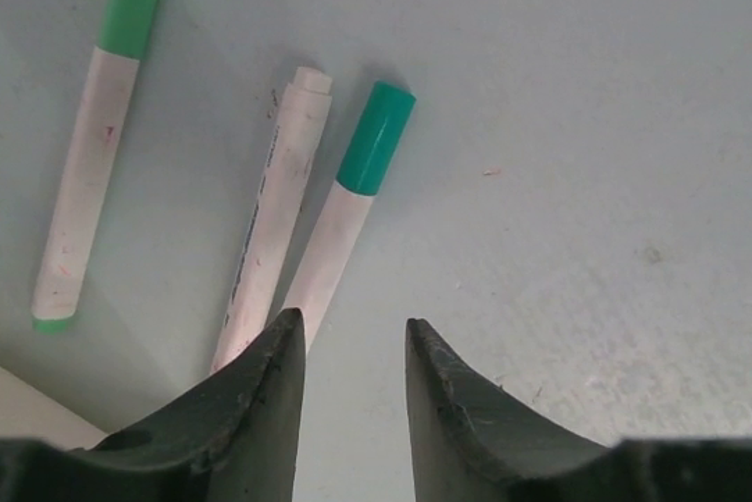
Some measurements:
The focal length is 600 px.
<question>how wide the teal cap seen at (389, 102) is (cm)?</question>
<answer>I'd estimate 1.2 cm.</answer>
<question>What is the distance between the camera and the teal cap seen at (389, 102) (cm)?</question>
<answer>Its depth is about 16.1 cm.</answer>
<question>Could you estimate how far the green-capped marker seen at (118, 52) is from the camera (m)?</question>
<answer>0.164 m or so.</answer>
